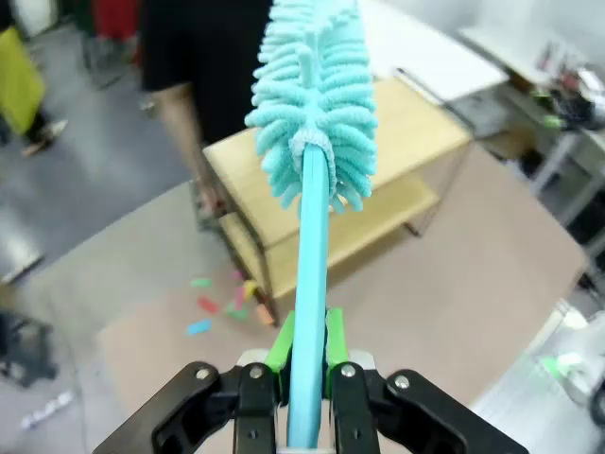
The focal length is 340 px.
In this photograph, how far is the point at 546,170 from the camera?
1.71 metres

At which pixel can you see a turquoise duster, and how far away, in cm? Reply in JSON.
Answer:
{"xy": [312, 95], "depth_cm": 14.4}

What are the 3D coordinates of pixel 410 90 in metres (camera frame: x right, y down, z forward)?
(0.193, -0.266, 0.584)

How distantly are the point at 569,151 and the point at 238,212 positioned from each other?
122.23 inches

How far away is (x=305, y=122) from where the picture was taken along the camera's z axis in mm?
140

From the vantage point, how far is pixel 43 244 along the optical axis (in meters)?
1.81

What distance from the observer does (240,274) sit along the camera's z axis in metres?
0.77

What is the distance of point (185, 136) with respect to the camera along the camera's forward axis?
2.556 ft

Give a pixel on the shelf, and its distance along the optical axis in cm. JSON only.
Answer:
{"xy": [397, 142], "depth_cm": 50.9}

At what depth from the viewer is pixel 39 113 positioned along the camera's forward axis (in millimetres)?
2159

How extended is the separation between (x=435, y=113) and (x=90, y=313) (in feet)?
6.23

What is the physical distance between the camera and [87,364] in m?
1.46

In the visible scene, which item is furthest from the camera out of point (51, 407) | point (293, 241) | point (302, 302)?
point (51, 407)

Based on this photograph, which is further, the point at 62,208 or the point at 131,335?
the point at 62,208

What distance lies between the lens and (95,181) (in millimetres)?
2074

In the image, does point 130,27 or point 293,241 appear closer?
point 293,241

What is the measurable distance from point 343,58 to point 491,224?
0.85 meters

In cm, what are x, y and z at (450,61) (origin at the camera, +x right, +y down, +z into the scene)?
(62.8, -74.8, 128.6)

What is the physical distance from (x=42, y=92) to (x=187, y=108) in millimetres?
2599
